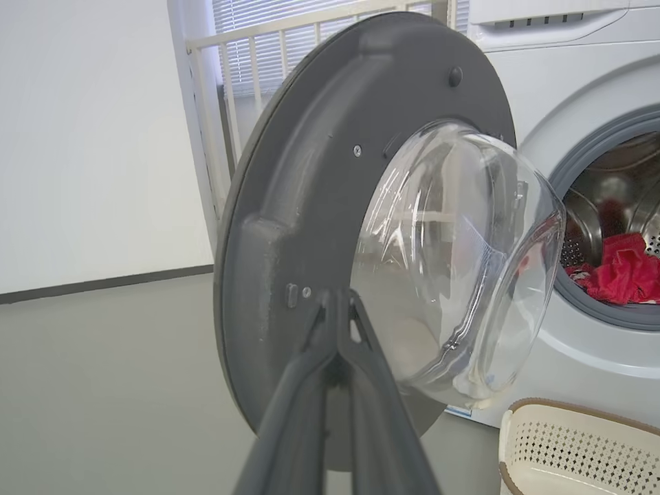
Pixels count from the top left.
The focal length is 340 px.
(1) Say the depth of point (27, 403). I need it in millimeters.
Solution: 803 mm
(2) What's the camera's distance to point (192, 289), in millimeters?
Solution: 1343 mm
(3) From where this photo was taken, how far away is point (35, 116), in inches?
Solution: 45.5 in
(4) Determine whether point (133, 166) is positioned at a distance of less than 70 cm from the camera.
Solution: no
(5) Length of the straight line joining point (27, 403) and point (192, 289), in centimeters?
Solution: 60.7 cm
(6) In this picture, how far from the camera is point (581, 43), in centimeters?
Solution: 39.4 cm
